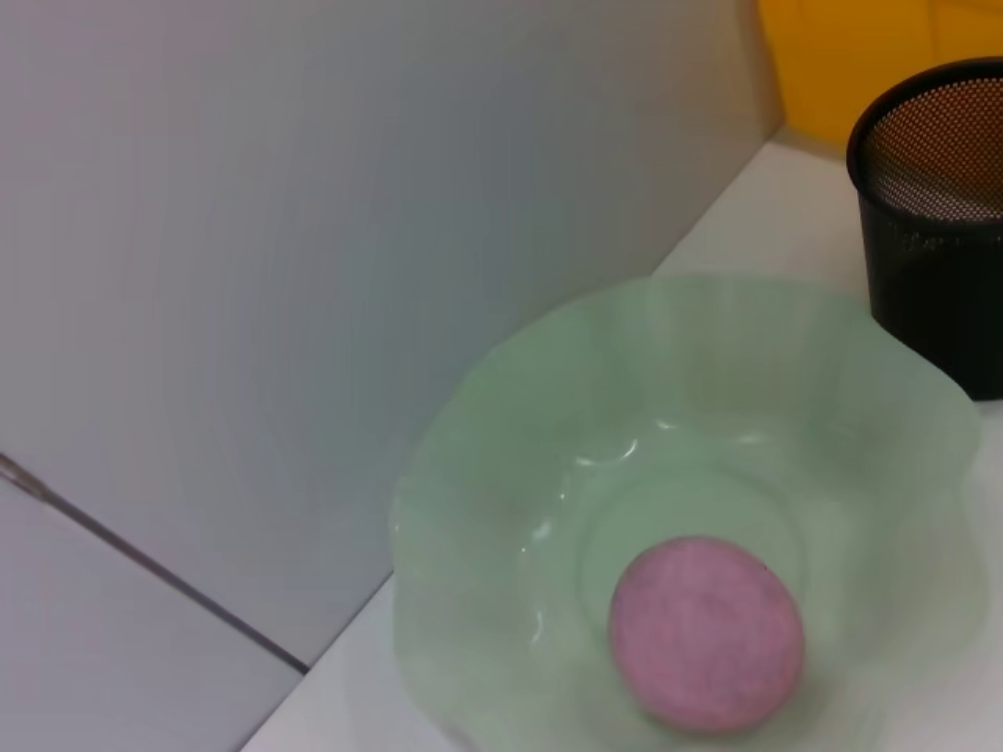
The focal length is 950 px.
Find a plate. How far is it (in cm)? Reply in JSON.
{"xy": [470, 519], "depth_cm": 40.0}
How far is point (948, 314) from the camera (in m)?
0.352
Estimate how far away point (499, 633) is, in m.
0.382
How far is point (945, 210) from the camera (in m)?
0.380
